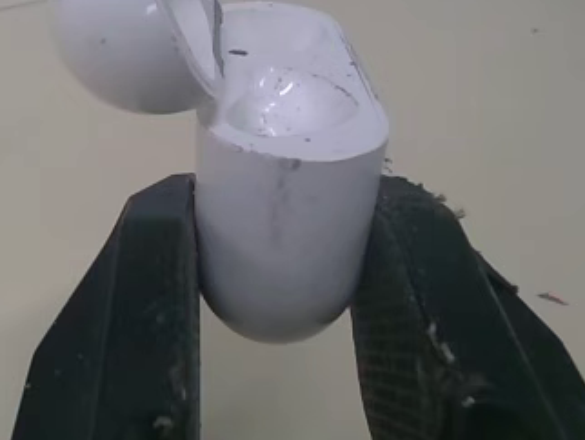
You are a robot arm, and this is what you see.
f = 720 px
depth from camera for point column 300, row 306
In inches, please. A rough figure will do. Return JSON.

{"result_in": 3}

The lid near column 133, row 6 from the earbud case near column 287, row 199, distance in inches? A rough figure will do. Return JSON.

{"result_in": 1}

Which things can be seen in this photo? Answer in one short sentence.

There is an open white earbud case, two dark gripper fingers, a pale surface and a few bits of debris.

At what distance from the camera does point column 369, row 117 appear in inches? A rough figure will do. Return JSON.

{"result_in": 3}

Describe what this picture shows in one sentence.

Two dark green-black gripper fingers hold a small, rounded white case with its lid open above a plain beige surface.

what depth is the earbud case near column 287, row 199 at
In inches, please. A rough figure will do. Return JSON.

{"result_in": 3}

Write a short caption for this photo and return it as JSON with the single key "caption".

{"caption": "An open white earbud case held between two dark gripper fingers"}

